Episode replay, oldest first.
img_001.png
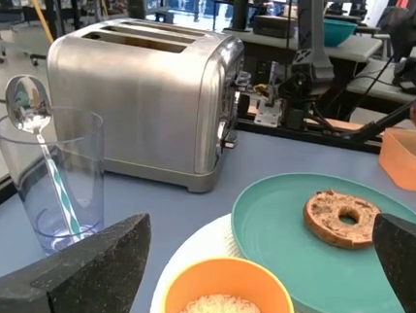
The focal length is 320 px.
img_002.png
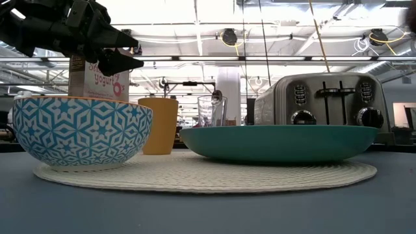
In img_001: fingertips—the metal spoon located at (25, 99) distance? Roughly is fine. I'd put it at 10 inches.
